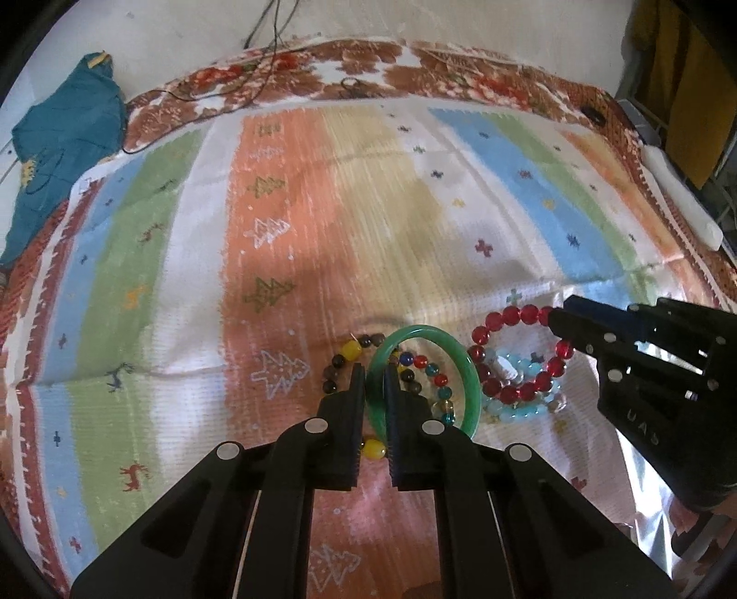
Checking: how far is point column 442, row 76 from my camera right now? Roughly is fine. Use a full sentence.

From where the picture was taken, point column 442, row 76 is about 483 millimetres away.

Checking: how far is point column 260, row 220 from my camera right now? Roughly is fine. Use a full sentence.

From where the picture was taken, point column 260, row 220 is about 246 millimetres away.

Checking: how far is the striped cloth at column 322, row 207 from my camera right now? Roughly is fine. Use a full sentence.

From where the picture was taken, the striped cloth at column 322, row 207 is about 259 millimetres away.

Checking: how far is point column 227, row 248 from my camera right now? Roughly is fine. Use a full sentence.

From where the picture was taken, point column 227, row 248 is about 228 millimetres away.

